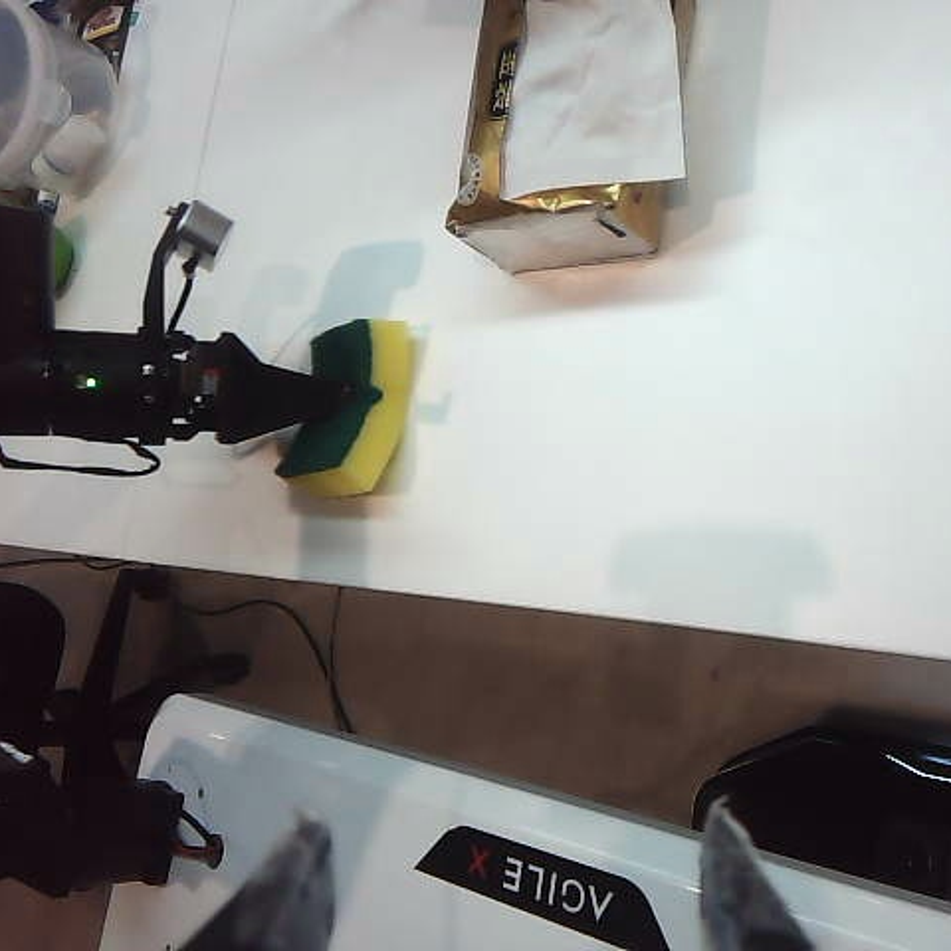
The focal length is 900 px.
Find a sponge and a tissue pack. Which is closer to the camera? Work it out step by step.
Sponge: at (359, 407), depth ≈ 51.9 cm
Tissue pack: at (565, 139), depth ≈ 41.0 cm
Comparison: 41.0 < 51.9
Closer: tissue pack
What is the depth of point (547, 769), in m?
1.333
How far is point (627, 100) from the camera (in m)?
0.400
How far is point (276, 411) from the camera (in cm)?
51.2
